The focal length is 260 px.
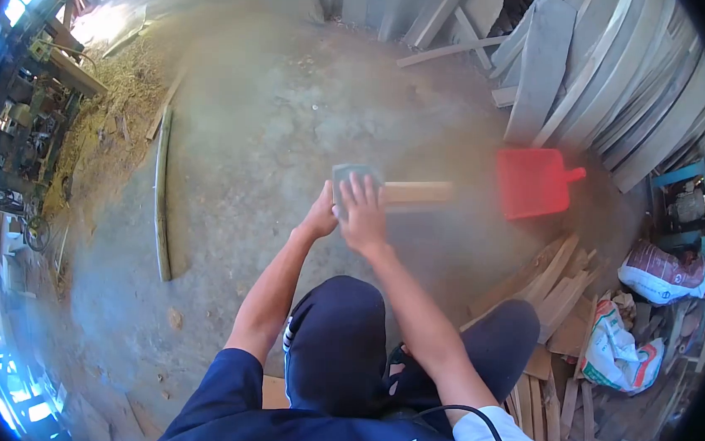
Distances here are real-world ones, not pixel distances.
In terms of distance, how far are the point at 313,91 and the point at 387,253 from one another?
0.643m

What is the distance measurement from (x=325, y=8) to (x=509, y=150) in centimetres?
93.7

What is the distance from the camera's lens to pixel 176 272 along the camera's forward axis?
0.700 meters

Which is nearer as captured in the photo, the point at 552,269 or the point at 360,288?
the point at 360,288

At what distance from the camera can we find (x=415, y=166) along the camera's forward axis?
80.4 cm

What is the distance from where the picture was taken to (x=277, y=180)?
2.517 ft

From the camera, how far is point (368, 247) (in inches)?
19.13

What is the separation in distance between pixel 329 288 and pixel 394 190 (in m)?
0.471

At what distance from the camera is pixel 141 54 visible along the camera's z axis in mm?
735

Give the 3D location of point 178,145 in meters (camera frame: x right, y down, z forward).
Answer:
(-0.635, -0.271, 0.756)

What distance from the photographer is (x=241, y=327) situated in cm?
33.8

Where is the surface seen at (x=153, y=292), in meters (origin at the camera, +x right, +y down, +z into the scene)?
(-0.696, 0.261, 0.678)

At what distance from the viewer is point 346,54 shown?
0.837m

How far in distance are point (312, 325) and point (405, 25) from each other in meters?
1.102

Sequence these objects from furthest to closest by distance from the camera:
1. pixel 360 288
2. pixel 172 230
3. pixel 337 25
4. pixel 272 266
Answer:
1. pixel 337 25
2. pixel 172 230
3. pixel 272 266
4. pixel 360 288

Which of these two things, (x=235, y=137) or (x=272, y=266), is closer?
(x=272, y=266)

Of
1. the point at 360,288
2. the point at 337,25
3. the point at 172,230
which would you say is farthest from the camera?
the point at 337,25

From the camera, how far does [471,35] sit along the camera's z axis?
77.5 cm

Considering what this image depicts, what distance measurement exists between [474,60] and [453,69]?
0.524 feet

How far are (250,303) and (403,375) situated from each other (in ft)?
1.620

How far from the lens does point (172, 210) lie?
2.354 ft

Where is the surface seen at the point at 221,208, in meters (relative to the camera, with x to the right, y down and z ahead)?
(-0.412, -0.036, 0.738)

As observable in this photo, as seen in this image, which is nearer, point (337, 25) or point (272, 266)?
point (272, 266)
